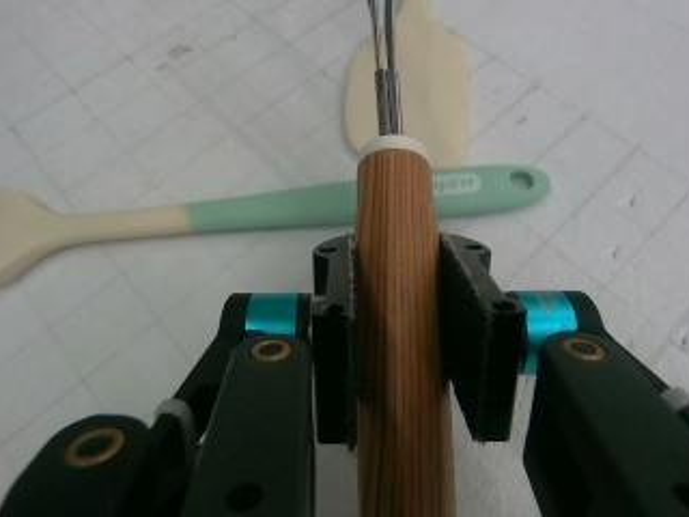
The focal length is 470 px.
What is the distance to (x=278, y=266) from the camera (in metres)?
0.134

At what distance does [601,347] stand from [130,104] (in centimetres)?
16.4

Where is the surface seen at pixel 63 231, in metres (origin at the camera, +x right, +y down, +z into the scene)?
(-0.082, -0.008, 0.137)

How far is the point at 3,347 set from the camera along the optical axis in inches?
5.02

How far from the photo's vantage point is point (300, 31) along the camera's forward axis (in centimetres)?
17.6

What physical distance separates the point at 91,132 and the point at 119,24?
55mm

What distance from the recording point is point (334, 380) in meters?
0.072

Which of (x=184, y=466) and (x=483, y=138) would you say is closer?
(x=184, y=466)

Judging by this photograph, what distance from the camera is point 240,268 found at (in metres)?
0.134

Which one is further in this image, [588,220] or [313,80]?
[313,80]

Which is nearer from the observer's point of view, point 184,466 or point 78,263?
point 184,466

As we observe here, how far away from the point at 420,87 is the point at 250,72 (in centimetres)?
6.1

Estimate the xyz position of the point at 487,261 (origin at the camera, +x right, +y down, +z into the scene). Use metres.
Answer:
(0.027, 0.001, 0.089)

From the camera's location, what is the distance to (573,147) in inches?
5.75

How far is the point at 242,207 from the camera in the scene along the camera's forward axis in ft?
0.445

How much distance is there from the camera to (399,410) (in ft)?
0.249

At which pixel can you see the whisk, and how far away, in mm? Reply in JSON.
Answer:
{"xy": [399, 356], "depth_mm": 79}

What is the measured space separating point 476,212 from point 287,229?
5.5 cm
